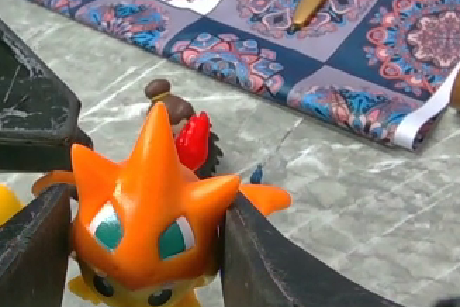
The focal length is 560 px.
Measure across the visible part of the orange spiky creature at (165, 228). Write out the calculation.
Actual size ≈ 4.5 cm
Opposite edges: (80, 146), (214, 275)
Apparent size = sqrt((214 - 80)^2 + (275 - 146)^2) = 186 px
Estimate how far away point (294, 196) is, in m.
0.334
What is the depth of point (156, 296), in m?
0.128
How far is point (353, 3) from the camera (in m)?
0.414
